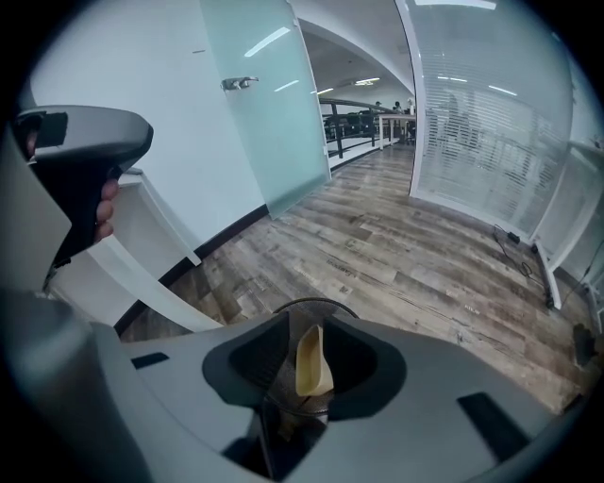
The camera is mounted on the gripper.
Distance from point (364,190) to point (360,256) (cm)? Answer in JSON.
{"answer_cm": 91.5}
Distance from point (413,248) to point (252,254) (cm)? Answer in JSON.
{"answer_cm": 102.2}
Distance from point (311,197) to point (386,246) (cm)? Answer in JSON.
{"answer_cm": 93.0}
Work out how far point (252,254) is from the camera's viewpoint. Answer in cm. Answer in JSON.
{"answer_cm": 97.7}
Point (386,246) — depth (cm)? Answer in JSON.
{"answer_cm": 76.0}
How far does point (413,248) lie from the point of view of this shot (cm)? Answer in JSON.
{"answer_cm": 70.0}
